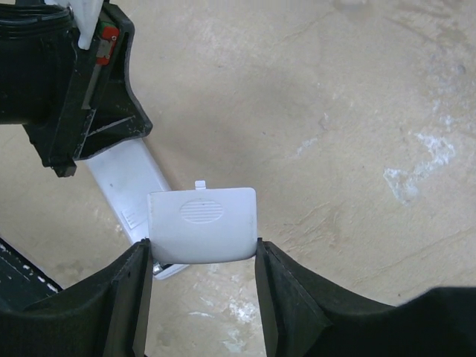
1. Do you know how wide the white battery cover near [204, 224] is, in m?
about 0.047 meters
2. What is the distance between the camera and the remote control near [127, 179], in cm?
about 28.3 centimeters
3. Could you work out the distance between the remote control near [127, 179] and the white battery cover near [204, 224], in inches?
about 6.4 inches
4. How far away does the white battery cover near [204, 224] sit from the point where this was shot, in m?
about 0.139 meters
